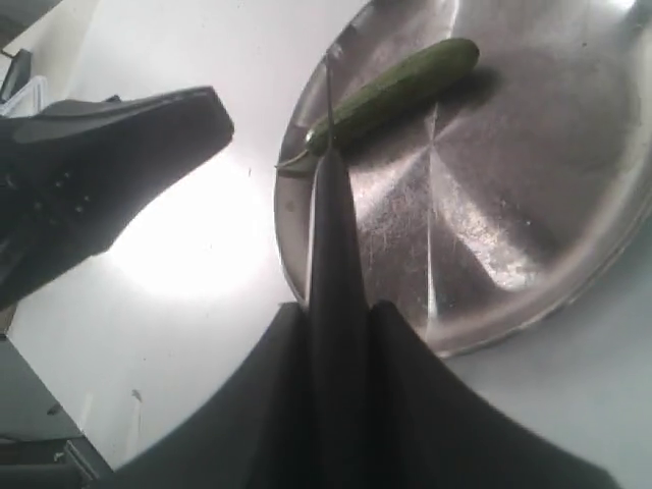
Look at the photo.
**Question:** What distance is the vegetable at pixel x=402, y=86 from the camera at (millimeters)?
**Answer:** 324

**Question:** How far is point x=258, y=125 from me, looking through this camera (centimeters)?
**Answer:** 49.5

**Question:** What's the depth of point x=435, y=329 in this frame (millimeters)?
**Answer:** 283

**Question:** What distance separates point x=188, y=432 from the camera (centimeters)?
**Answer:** 7.2

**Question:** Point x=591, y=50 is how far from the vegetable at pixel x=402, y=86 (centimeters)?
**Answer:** 10.6

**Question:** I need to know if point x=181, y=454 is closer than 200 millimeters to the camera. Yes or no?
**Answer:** yes

